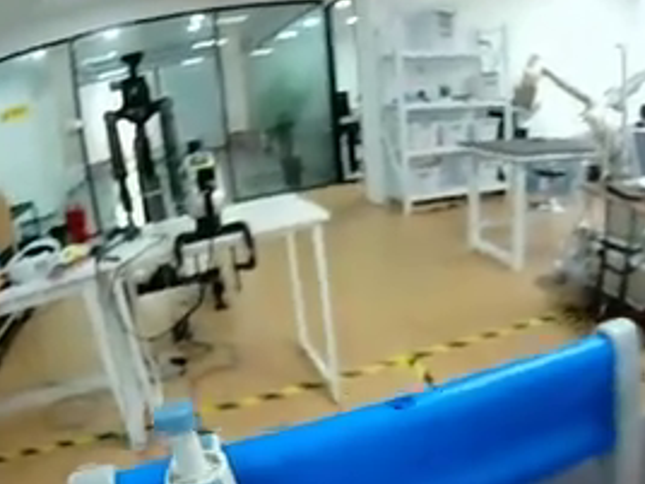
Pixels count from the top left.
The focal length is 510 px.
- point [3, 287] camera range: 1.50 m.
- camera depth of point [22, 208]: 3.69 m.
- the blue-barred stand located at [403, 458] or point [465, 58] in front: The blue-barred stand located at [403, 458].
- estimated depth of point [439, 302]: 2.73 m.
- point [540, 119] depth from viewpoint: 4.95 m.
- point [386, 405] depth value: 0.22 m.
